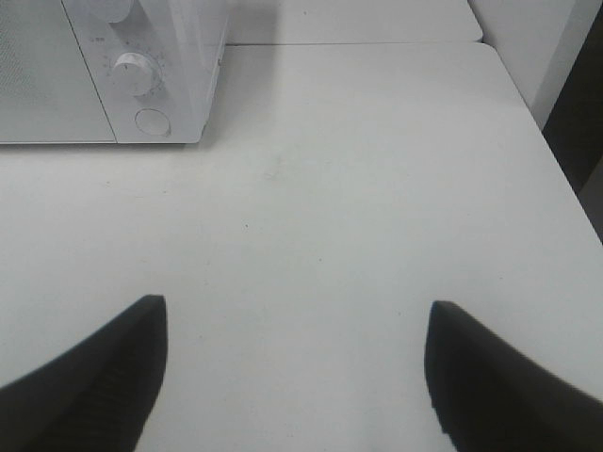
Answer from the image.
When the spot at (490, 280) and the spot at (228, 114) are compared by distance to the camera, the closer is the spot at (490, 280).
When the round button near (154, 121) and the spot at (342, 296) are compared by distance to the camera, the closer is the spot at (342, 296).
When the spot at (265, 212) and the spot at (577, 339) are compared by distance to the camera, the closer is the spot at (577, 339).
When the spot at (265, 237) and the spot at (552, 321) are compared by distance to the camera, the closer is the spot at (552, 321).
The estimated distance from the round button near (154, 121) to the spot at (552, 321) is 412 mm.
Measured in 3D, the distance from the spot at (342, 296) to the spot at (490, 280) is 127 mm.
